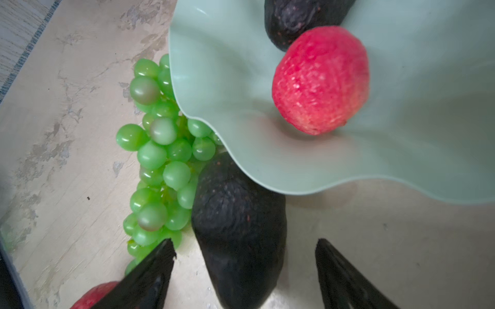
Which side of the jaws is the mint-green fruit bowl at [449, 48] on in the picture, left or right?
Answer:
Right
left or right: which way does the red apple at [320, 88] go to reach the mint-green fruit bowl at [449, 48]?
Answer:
Right
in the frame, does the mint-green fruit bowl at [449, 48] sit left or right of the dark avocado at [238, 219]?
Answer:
Right
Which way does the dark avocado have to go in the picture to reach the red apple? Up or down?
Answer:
Up
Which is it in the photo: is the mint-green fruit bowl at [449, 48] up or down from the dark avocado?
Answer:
Up
